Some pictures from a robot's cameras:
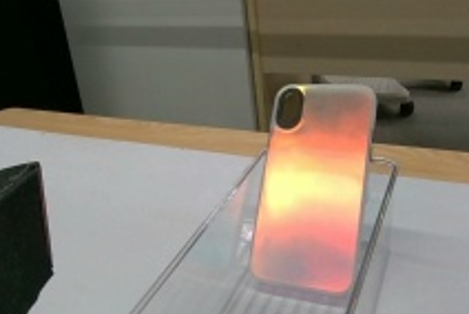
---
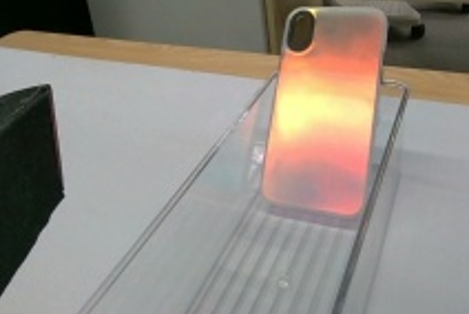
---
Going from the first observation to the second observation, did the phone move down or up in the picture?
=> up
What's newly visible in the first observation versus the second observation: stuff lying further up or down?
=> up
